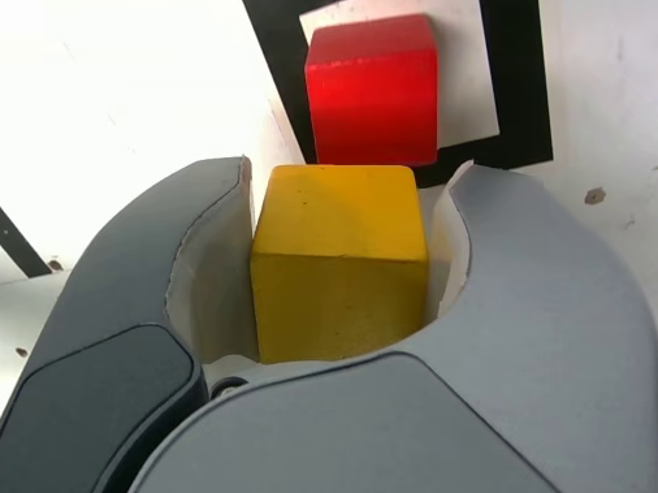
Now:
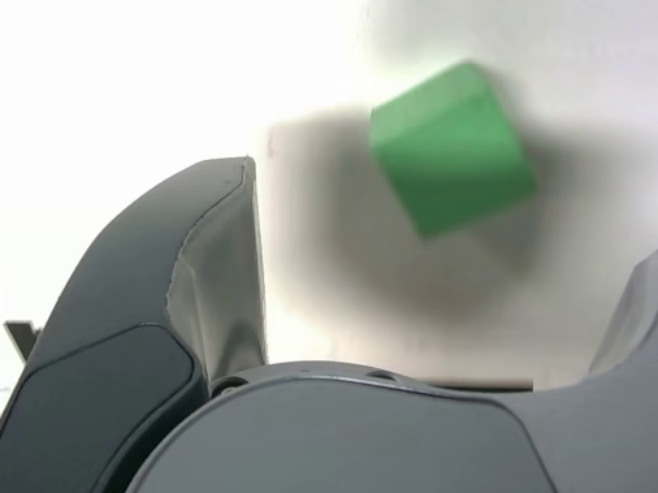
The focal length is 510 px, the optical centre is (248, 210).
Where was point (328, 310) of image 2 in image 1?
out of view
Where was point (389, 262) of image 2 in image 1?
out of view
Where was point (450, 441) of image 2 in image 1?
on the gripper
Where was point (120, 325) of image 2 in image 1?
on the gripper
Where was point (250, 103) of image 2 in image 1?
out of view
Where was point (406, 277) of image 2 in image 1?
out of view
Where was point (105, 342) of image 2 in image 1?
on the gripper
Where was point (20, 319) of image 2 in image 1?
out of view
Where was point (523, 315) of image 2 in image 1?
out of view
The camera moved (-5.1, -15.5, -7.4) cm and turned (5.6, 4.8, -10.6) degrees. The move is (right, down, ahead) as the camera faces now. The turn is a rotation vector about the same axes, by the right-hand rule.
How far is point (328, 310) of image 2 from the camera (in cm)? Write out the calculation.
In image 1: out of view, so can't triangulate
Depth by eye ~ 24.8 cm
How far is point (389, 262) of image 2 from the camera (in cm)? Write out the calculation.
In image 1: out of view, so can't triangulate
Depth by eye ~ 22.8 cm
